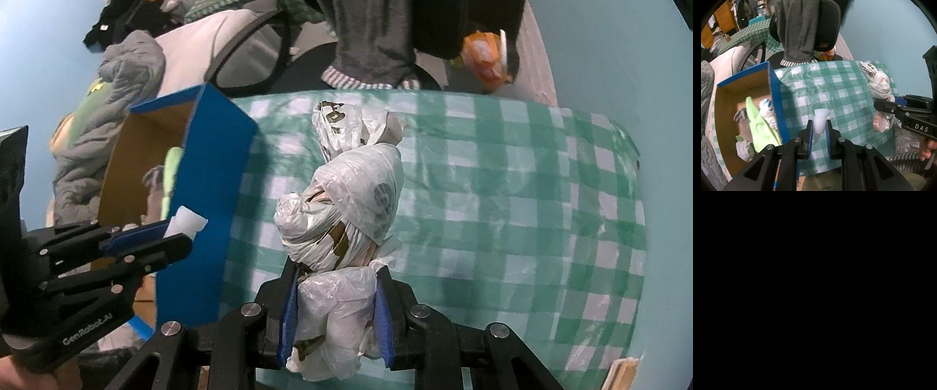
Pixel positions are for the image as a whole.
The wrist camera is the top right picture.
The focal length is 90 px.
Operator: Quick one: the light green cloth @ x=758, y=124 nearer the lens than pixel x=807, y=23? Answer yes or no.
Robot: Yes
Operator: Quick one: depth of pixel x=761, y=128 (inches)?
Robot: 8.2
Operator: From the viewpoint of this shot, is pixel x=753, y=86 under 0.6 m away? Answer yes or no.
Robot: Yes
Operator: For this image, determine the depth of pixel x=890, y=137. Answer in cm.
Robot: 28.9
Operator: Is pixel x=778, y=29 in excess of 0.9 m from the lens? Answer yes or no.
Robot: No
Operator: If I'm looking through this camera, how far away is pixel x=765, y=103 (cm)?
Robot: 21.9
